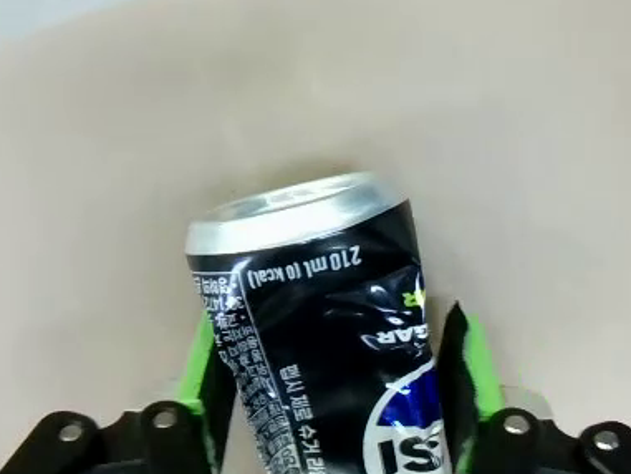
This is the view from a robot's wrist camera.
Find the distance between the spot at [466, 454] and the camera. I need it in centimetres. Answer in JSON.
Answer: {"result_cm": 11.4}
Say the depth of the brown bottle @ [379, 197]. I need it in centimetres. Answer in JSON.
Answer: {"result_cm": null}
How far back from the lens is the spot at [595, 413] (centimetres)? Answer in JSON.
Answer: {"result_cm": 16.1}
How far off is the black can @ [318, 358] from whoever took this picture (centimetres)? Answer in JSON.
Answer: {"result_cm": 11.6}
